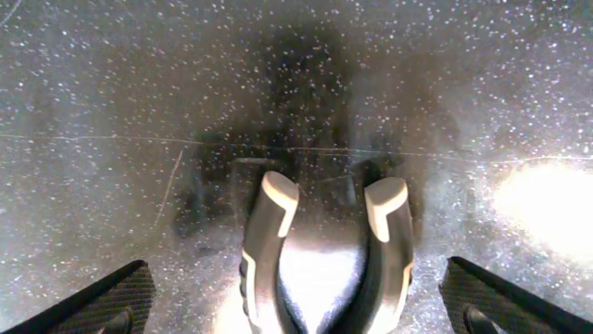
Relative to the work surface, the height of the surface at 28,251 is 0.0 centimetres.
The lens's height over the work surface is 9.4 centimetres.
